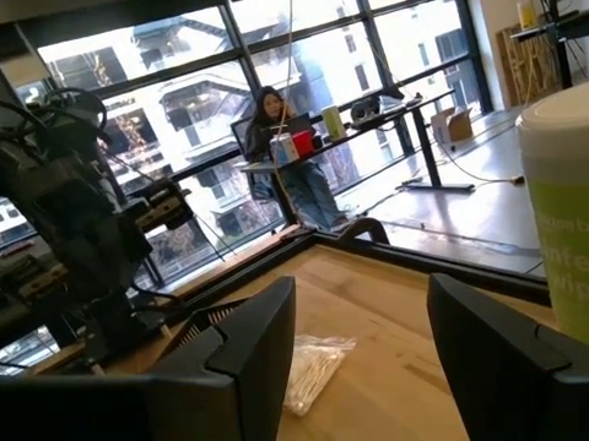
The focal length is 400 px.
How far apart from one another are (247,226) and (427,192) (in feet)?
5.243

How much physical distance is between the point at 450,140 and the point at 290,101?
1.761 metres

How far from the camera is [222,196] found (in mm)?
3528

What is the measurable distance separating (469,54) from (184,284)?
4796mm

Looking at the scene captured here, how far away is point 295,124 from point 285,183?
39.2 cm

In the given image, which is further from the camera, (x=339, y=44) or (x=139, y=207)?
(x=339, y=44)

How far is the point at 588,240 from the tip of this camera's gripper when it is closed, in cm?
14.6

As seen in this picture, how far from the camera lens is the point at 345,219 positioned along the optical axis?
313.8cm

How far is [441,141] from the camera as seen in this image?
13.331ft

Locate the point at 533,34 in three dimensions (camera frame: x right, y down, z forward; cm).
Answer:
(173.6, -135.5, 273.2)

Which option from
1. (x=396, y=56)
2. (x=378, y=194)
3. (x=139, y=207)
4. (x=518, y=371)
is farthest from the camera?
(x=396, y=56)

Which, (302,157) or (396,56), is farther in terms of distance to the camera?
(396,56)

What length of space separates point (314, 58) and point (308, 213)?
67.58 inches

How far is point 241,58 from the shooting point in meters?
3.523

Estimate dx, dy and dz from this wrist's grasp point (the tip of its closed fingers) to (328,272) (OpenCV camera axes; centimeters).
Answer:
(3.5, 6.5, 52.8)

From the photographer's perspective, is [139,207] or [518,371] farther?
[139,207]

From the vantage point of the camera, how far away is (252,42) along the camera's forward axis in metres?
3.543

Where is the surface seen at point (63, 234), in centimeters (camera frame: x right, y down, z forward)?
(-22.4, 1.4, 40.8)

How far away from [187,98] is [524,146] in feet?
11.401

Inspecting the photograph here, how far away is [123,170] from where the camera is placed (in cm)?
317.4

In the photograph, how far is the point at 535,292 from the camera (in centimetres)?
37.6

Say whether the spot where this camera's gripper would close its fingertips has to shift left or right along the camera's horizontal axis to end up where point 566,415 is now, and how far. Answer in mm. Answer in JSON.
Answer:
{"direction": "right", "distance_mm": 17}

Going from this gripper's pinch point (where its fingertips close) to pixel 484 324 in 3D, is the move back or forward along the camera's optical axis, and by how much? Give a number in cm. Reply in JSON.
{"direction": "back", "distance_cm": 3.5}

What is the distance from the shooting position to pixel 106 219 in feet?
1.352

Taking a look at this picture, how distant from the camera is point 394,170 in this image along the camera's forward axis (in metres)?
4.052

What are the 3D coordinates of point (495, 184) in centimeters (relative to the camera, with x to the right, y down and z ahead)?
(152.1, -27.4, 288.9)

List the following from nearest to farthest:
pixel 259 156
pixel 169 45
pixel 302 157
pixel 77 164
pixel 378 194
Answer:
pixel 77 164 → pixel 302 157 → pixel 259 156 → pixel 169 45 → pixel 378 194
